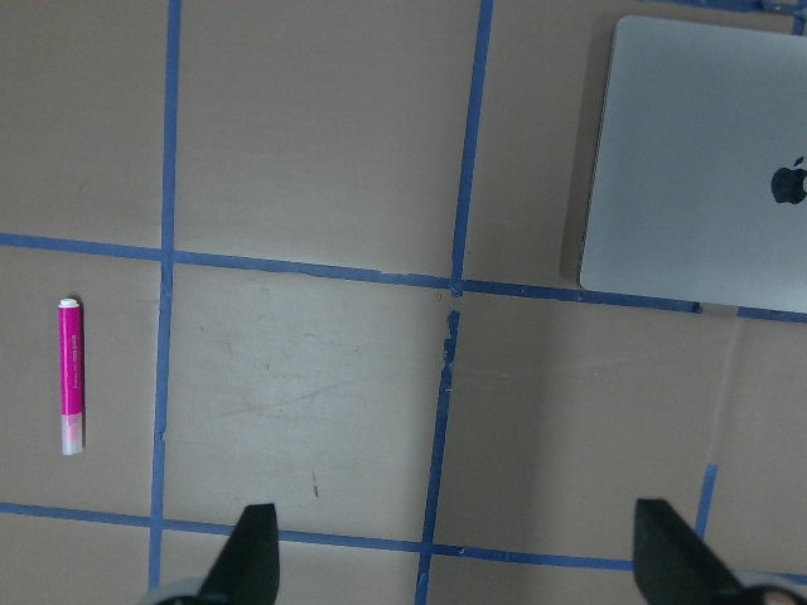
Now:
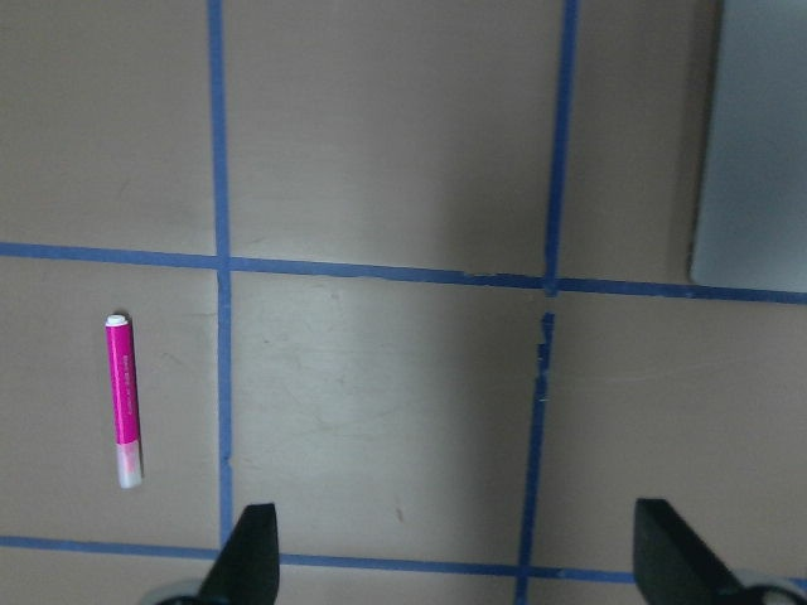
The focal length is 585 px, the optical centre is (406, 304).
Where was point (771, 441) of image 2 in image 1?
[654, 437]
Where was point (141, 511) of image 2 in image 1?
[82, 479]
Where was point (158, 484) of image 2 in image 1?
[98, 455]
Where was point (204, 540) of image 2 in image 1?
[137, 507]
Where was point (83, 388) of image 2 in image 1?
[36, 363]
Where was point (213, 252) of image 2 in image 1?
[159, 246]
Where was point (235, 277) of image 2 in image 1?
[177, 269]
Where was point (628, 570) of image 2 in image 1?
[526, 553]
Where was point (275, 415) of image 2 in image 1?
[207, 394]
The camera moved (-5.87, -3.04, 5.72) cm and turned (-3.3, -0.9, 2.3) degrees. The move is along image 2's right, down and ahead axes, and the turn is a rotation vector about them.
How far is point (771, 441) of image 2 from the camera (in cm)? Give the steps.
In image 1: (654, 437)
Lens distortion: small
Corrected for the turn = (654, 437) rotated by (3.3, 0.9, -2.3) degrees = (667, 393)
Shift in x = 667 - 771 = -104 px
Pixels from centre = 667 - 406 = 261 px
Depth = (focal length * move right - pixels from centre * move ahead) / shift = (585 * (-5.87) - 261 * 5.72) / (-104) = (-3433.95 - 1492.92) / (-104) = -4926.87 / (-104) = 47.4 cm
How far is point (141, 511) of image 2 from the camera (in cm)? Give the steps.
In image 1: (82, 479)
Lens distortion: small
Corrected for the turn = (82, 479) rotated by (3.3, 0.9, -2.3) degrees = (105, 454)
Shift in y = 454 - 511 = -57 px
Pixels from centre = 454 - 304 = 150 px
Depth = (focal length * move down - pixels from centre * move ahead) / shift = (585 * (-3.04) - 150 * 5.72) / (-57) = (-1778.4 - 858) / (-57) = -2636.4 / (-57) = 46.3 cm
